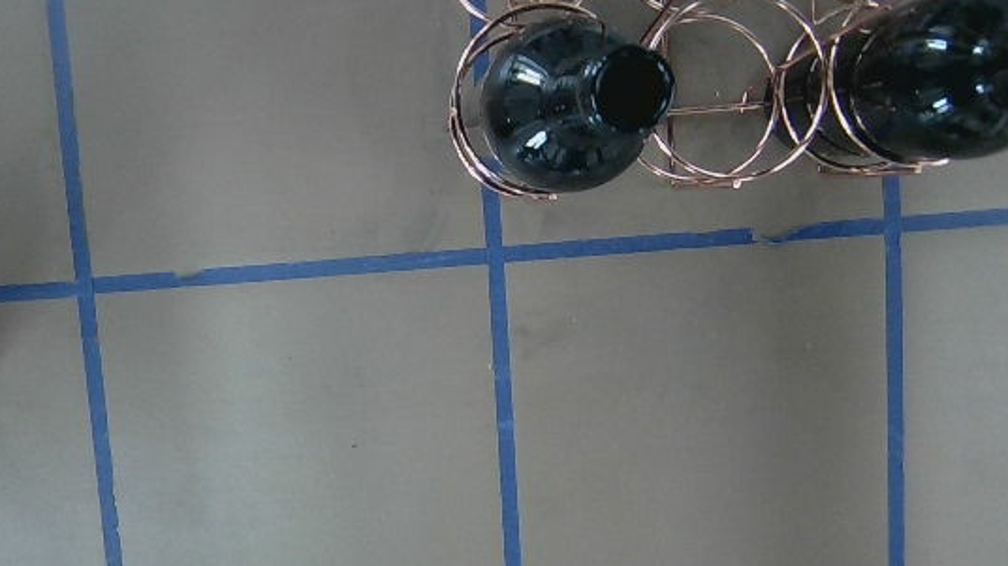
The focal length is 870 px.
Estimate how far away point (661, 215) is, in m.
0.52
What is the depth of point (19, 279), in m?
0.52
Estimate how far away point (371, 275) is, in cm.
52.4
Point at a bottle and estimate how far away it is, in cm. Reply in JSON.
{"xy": [604, 100], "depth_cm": 26.2}
